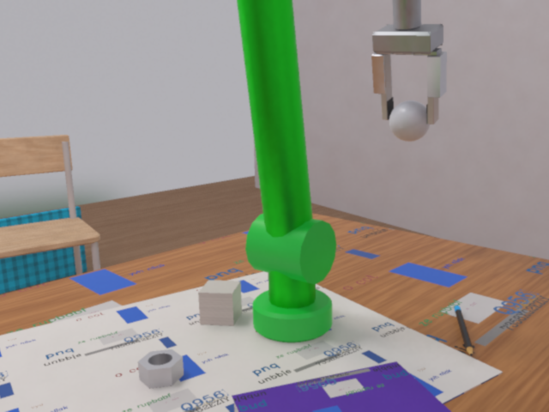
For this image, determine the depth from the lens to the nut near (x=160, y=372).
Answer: 20.5 inches
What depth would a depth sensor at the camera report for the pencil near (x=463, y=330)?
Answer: 23.8 inches
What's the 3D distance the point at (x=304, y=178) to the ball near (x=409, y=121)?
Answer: 11.9 inches
